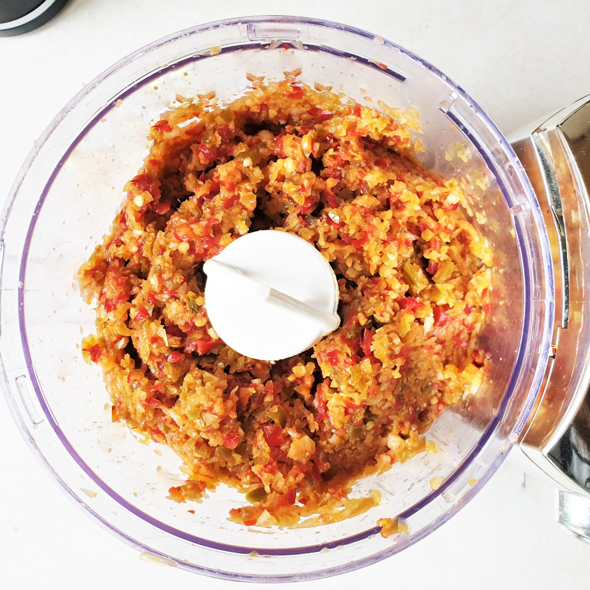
Could you tell me the width of the purple bowl rim near [413, 507]? 188 mm.
Planning a pinch grasp on the white plastic center cap near [271, 295]: how wide is it? 48 mm.
I'm wondering how far the purple bowl rim near [413, 507] is from the white plastic center cap near [271, 295]. 90 mm.
